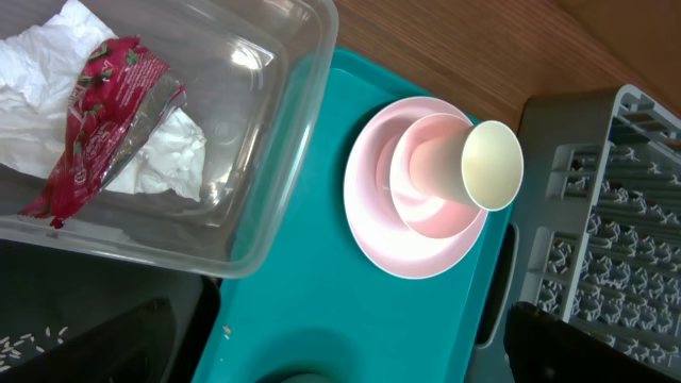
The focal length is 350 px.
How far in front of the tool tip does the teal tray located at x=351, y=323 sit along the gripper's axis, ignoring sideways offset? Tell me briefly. About 190 millimetres.
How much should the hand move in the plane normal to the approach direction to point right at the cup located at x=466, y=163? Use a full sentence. Move the gripper 108 millimetres to the right and 36 millimetres down.
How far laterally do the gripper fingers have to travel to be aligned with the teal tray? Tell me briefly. My estimate is 10 millimetres to the right.
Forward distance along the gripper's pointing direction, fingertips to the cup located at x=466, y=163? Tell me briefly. Close to 209 millimetres.
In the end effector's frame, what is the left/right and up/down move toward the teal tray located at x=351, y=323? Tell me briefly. It's 10 millimetres to the right and 206 millimetres down.
